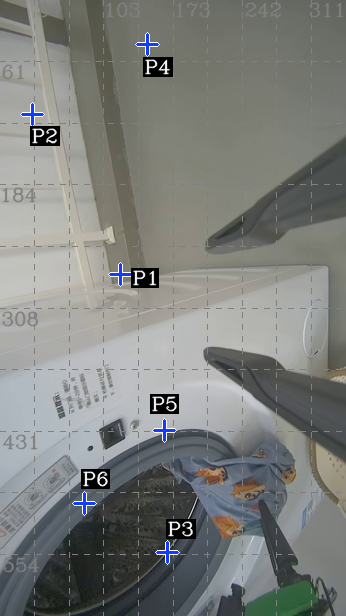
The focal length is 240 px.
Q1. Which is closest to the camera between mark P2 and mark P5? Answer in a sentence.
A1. That would be mark P5.

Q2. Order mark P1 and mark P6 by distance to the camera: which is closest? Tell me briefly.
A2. Going with mark P6.

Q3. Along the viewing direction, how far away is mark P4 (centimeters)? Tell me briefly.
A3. Looks like 65.5 centimeters.

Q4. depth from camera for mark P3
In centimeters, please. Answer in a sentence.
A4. It's about 37.5 centimeters away.

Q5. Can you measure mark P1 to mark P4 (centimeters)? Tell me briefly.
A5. Around 72.4 centimeters.

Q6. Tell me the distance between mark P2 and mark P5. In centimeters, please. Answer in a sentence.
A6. I'd say 104.8 centimeters.

